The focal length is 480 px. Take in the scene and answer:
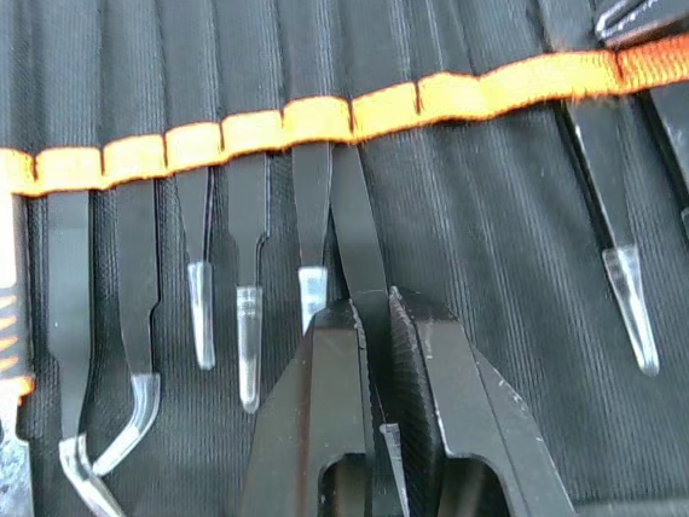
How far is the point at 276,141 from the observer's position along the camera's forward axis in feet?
0.349

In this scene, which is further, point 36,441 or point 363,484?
point 36,441

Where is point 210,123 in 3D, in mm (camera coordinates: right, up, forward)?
(-30, 31, 108)

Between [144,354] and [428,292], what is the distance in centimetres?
6.2

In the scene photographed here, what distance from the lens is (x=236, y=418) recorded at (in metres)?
0.101

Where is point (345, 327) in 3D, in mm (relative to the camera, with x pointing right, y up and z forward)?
(0, -12, 80)

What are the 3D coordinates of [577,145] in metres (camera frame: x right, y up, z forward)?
(0.051, 0.025, 0.105)

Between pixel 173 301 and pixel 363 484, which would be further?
pixel 173 301

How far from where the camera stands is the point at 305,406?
0.215 ft

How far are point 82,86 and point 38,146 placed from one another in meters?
0.018

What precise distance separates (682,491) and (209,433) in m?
0.093

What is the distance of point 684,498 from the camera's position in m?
0.090

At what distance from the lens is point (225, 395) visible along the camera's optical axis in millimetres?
102

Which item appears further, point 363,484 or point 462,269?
point 462,269

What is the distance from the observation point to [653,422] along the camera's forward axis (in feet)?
0.304

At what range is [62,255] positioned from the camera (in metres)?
0.104

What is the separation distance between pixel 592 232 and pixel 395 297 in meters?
0.045

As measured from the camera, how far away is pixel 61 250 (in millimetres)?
105

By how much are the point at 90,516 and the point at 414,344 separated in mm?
79

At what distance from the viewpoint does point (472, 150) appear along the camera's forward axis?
108mm

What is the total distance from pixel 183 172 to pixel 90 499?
73 mm
